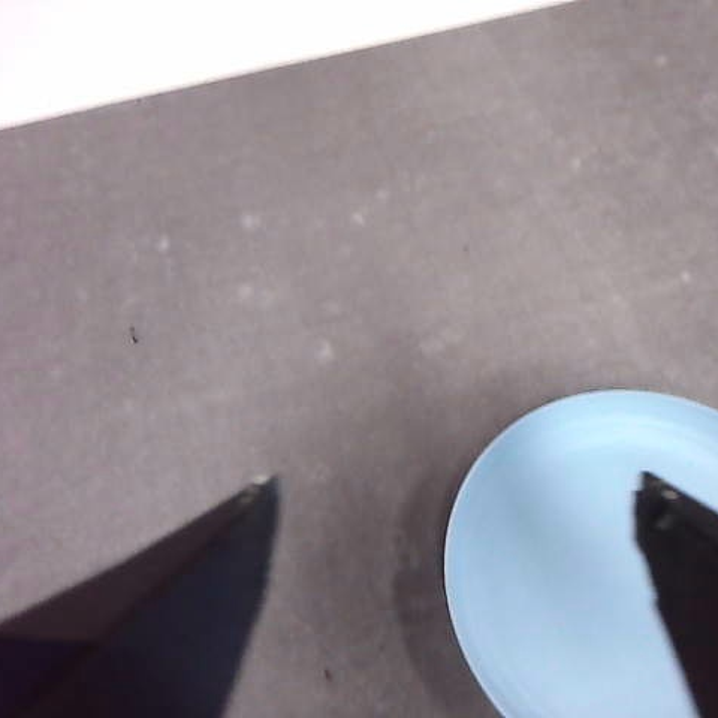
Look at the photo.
Q: Where do I need to move, side to side and up and down, to be pointing at the plate at (557, 624)? Tell me briefly.
A: It needs 50 mm to the right and 173 mm down.
Q: Along the tool's pointing axis, how far past the tip is the plate at (557, 624)? Tell me briefly.
A: About 160 mm, forward only.
